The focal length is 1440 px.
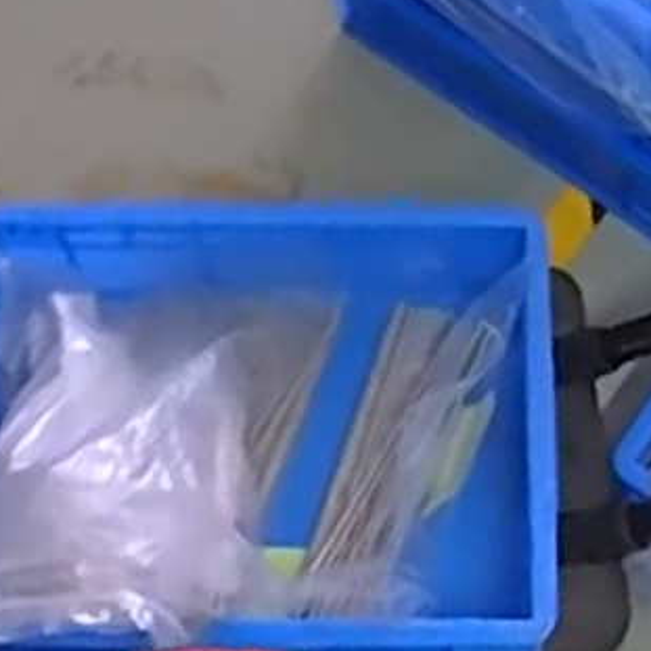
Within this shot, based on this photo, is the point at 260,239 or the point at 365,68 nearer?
the point at 260,239

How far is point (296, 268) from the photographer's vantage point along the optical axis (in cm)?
104.8

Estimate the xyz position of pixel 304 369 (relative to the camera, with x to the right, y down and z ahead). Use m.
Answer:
(-0.014, 0.031, 1.053)

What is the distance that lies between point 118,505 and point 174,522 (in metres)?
0.034

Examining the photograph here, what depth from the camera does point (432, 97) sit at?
4.141ft

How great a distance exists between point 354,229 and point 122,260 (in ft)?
0.548

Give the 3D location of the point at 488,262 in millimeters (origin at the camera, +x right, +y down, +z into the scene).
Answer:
(116, -45, 1019)

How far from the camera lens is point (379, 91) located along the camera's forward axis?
1284 mm

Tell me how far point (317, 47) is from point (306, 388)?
1.240 feet

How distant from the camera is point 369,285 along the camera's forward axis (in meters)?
1.047

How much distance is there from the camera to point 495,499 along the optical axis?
0.949m

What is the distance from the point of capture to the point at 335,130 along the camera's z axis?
50.62 inches

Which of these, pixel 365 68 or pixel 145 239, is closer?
pixel 145 239

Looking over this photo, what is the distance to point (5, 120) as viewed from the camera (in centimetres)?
128.6

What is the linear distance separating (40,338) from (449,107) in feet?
1.423

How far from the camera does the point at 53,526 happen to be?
86.2 cm

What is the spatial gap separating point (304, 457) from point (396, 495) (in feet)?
0.263

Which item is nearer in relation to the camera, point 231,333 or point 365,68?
point 231,333

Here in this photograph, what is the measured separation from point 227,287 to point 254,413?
92mm

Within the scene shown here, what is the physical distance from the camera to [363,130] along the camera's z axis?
127.4 cm

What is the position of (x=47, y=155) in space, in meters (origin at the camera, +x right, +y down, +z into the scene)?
(-0.241, -0.149, 1.281)
